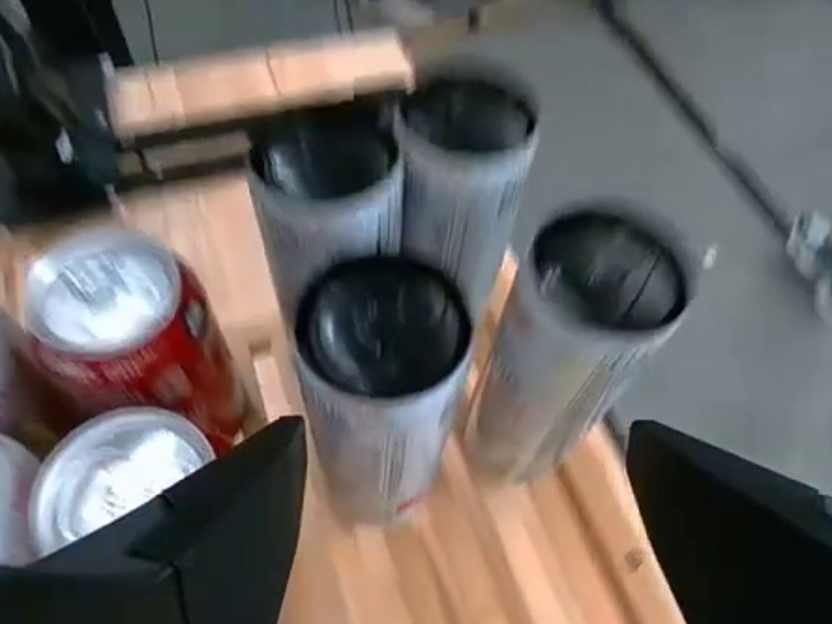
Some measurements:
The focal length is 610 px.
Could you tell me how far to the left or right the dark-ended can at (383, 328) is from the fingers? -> My estimate is 2.4 cm to the left.
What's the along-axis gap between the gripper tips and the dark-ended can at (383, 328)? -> 7.4 cm.
